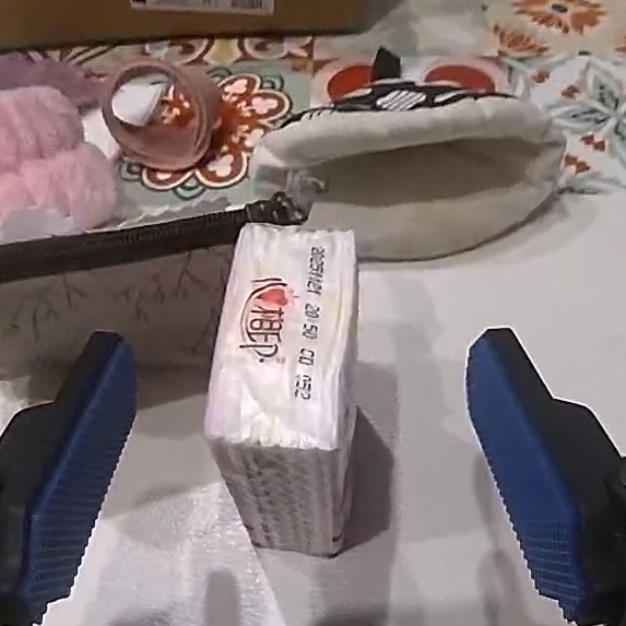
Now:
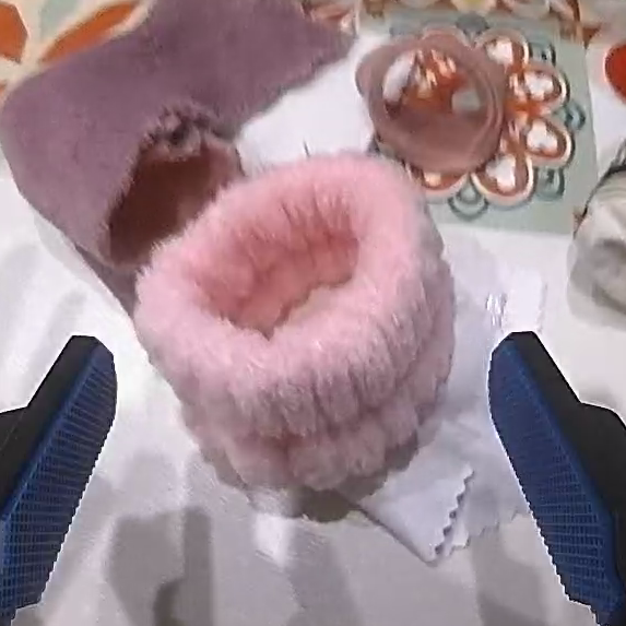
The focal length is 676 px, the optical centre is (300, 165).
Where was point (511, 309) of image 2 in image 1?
hidden
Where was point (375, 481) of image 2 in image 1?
hidden
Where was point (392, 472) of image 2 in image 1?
hidden
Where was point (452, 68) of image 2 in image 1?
[194, 102]
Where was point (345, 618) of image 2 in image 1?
hidden
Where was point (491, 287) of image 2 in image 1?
hidden
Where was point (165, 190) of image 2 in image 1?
out of view
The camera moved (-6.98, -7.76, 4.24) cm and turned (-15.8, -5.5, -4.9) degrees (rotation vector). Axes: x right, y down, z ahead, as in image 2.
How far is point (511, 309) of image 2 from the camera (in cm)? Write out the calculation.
In image 1: hidden, so can't triangulate
Depth: about 19.3 cm
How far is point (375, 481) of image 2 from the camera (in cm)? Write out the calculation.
In image 1: hidden, so can't triangulate
Depth: about 16.8 cm
